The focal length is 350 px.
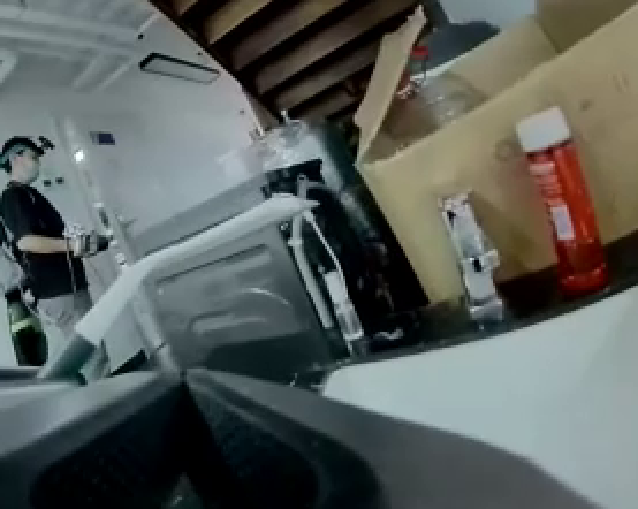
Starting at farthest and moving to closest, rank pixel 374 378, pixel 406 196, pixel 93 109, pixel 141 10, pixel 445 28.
pixel 93 109, pixel 141 10, pixel 445 28, pixel 406 196, pixel 374 378

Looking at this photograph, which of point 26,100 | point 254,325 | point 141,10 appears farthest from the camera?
point 141,10

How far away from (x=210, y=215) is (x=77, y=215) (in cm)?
183.9

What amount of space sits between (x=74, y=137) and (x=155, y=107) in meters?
1.138

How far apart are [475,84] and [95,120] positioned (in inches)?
109.12

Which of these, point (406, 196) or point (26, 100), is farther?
point (26, 100)

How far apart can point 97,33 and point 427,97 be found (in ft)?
7.470

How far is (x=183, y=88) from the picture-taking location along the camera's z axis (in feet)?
11.400

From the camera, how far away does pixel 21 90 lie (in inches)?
67.71

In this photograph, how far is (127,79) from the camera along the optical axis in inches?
107.93

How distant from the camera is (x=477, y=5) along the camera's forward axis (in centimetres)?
149.2

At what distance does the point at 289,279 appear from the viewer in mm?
871

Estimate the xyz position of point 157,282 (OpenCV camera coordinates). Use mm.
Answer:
(-479, 97, 987)

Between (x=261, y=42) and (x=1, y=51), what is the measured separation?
5.406 ft

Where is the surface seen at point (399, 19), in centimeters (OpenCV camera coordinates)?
(61.0, -143.5, 202.1)

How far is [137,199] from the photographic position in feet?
8.536

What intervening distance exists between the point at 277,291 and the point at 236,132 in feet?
12.409

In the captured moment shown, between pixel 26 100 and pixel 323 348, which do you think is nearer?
pixel 323 348

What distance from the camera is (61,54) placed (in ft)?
5.765

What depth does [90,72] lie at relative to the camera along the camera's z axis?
7.000 feet

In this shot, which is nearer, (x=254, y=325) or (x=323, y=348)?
(x=323, y=348)

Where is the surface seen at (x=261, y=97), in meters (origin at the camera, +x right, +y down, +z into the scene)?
(-0.355, -1.102, 2.304)

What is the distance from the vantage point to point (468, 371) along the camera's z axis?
0.418 m
